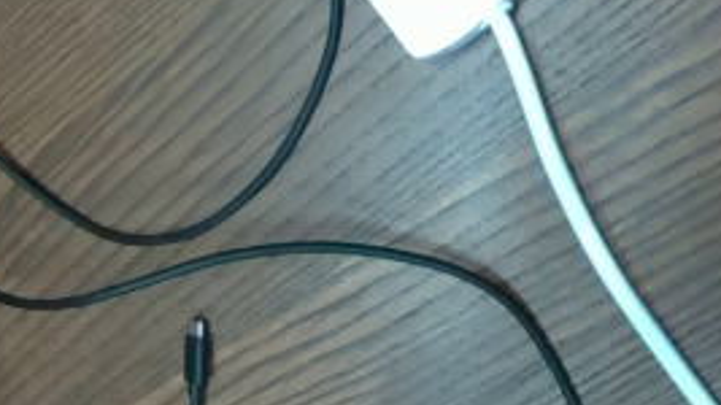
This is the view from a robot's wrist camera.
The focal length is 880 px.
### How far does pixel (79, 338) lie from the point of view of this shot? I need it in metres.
0.400 m.

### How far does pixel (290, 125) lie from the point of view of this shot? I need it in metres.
0.360 m.

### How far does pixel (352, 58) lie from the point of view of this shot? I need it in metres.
0.350 m.

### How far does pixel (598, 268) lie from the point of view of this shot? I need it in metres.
0.325 m.

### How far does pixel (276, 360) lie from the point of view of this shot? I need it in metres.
0.375 m.

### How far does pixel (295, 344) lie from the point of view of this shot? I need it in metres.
0.371 m.

